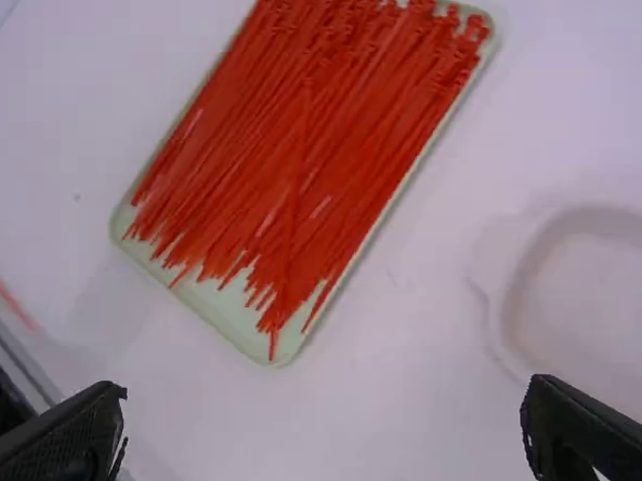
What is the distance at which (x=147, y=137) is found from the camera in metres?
0.49

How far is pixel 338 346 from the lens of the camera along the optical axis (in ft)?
1.16

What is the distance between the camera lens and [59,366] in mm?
442

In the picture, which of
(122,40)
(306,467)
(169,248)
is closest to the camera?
(306,467)

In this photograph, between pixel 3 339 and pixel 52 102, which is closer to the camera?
pixel 3 339

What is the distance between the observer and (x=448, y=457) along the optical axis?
1.004 feet

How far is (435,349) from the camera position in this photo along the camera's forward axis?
32.9 cm

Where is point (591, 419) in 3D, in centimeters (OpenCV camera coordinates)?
(4.6, 3.1, 7.2)

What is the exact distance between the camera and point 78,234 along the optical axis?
48.2cm

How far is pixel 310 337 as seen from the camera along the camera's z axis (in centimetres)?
36.4

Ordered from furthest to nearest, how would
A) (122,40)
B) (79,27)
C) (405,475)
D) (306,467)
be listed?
(79,27) → (122,40) → (306,467) → (405,475)

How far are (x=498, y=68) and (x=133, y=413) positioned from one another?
462 mm

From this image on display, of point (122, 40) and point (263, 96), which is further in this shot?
point (122, 40)

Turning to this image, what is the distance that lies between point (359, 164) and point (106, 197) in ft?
0.98

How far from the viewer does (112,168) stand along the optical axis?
1.616 feet

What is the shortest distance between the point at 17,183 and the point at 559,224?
0.61 m

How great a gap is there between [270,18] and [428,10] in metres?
0.17

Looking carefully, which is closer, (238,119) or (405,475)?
(405,475)

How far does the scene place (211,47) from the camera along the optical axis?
0.49 m

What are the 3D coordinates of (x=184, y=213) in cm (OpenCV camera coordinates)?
(-14.0, -2.8, 43.5)

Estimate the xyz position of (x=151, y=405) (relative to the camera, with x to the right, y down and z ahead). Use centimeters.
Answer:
(-16.0, 15.6, 39.5)

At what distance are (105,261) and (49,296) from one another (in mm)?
83

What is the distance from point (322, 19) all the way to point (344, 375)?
349 millimetres
